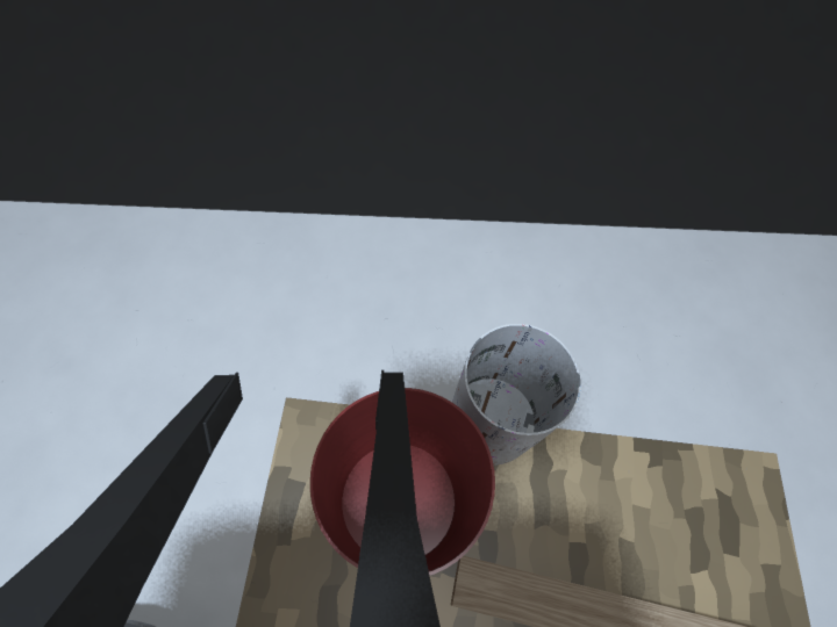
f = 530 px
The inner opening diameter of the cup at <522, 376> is 6.7 centimetres.
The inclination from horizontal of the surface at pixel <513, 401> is 0°.
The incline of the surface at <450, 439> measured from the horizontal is 86°.
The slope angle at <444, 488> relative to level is 1°.
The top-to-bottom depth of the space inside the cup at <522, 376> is 9.8 centimetres.
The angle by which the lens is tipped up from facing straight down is 26°.
